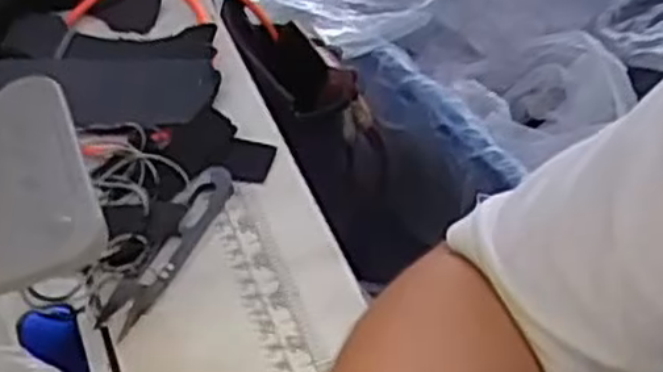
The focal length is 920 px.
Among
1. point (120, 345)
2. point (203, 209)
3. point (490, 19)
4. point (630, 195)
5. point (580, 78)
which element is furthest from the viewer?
point (490, 19)

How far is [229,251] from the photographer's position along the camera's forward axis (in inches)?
17.87

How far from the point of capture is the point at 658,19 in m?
0.78

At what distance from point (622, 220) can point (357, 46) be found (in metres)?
0.45

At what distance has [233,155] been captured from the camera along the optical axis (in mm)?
487

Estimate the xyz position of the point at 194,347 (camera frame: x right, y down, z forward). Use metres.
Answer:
(-0.062, 0.073, 0.413)

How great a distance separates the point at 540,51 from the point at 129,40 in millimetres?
384

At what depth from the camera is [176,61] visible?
532 millimetres

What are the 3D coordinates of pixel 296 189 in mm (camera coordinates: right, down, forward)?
(-18, 2, 470)

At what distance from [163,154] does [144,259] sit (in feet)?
0.20

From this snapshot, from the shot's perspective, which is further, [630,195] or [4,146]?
[4,146]

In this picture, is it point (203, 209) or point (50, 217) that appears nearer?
point (50, 217)

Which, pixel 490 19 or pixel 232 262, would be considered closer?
pixel 232 262

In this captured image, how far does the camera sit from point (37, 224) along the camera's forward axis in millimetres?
355

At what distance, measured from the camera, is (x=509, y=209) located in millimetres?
334

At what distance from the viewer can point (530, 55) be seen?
800 mm

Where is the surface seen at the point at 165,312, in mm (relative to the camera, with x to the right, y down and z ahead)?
(-78, 59, 428)

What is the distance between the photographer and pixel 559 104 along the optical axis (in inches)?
30.50

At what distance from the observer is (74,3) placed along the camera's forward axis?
593 mm

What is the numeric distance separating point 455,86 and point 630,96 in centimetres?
13.9

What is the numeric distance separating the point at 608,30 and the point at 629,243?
1.819 ft

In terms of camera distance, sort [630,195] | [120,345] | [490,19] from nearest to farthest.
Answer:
[630,195] → [120,345] → [490,19]

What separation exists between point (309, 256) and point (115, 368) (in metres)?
0.11
